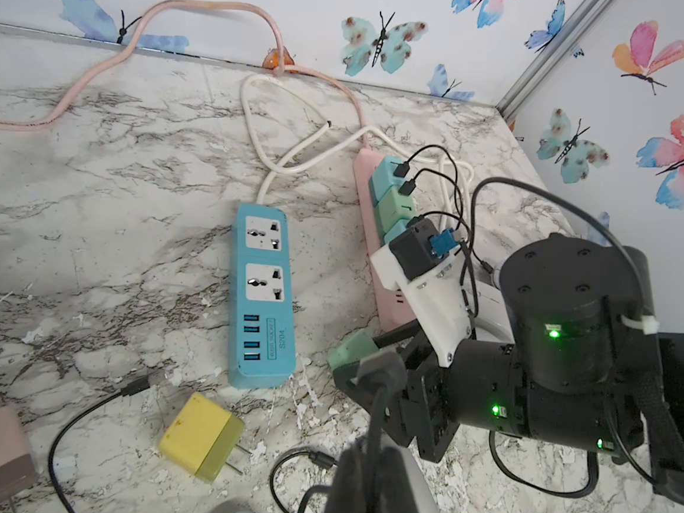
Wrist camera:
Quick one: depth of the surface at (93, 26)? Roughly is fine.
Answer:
~18 inches
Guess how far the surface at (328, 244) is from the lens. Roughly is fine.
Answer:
~18 inches
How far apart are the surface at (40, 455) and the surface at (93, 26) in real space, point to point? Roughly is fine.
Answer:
~17 inches
